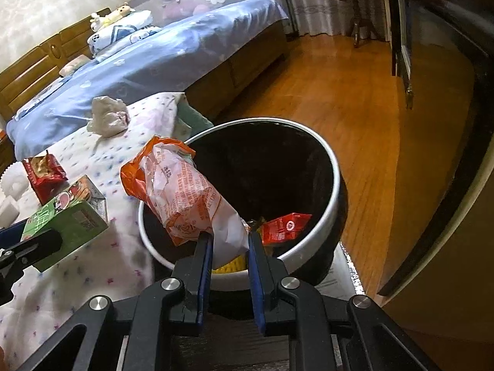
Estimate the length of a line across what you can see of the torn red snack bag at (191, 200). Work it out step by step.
Real span ≈ 3.0 cm
Edges: (164, 226), (210, 183)
Apparent span = √((210 − 164)² + (226 − 183)²) = 63 px
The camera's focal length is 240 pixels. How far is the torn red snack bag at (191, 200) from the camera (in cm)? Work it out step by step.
Depth = focal length × real span / apparent span = 240 × 3.0 / 63 = 11.4 cm
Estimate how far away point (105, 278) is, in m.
0.164
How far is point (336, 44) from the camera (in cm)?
167.0
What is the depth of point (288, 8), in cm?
180.1
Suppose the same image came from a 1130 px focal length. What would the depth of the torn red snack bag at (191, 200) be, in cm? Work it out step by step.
Depth = focal length × real span / apparent span = 1130 × 3.0 / 63 = 53.8 cm
